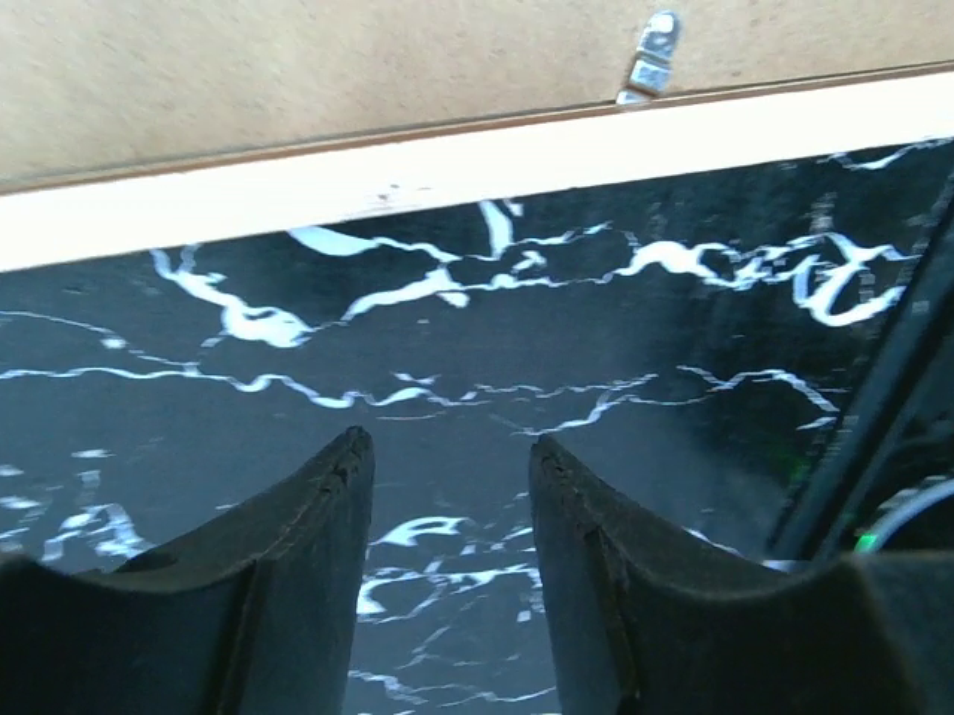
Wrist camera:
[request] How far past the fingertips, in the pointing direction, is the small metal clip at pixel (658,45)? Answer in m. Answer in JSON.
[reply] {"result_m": 0.057}
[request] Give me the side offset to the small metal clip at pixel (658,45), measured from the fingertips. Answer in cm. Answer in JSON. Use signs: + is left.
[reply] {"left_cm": -4.5}
